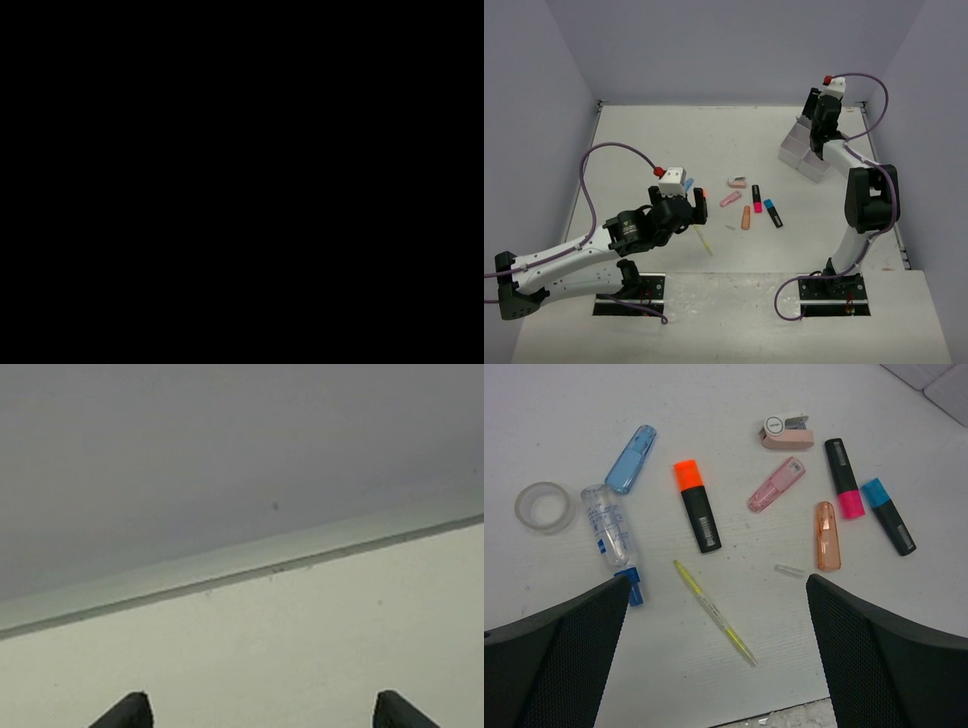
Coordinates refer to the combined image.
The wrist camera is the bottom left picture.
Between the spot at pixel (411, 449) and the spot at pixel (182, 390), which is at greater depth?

The spot at pixel (411, 449).

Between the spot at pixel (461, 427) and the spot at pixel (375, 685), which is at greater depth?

The spot at pixel (461, 427).

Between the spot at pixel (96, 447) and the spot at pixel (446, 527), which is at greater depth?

The spot at pixel (446, 527).

